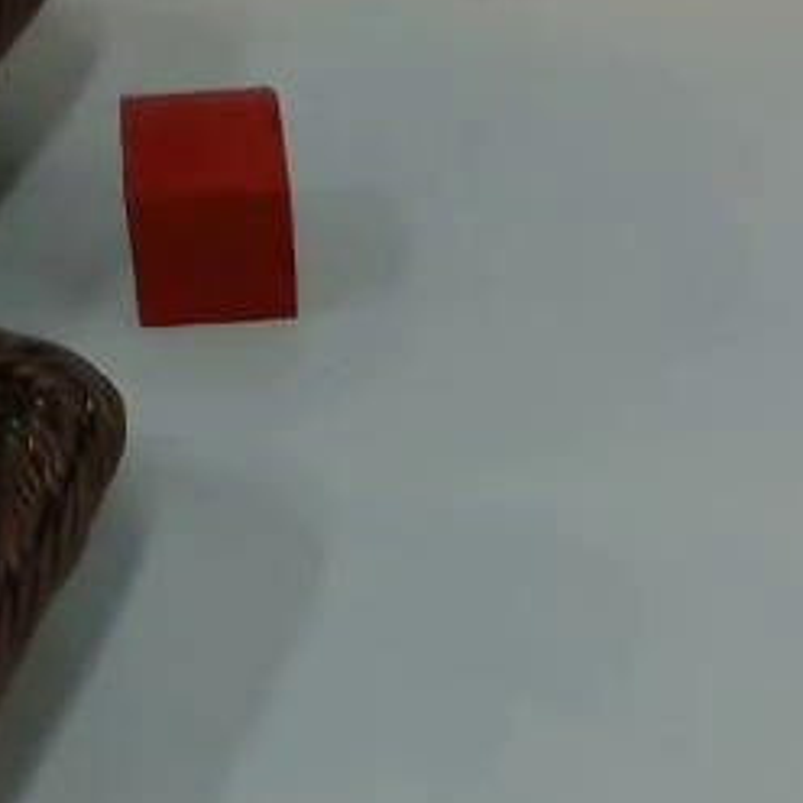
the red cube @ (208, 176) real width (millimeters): 47
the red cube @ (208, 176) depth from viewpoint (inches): 22
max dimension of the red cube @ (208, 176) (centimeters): 7
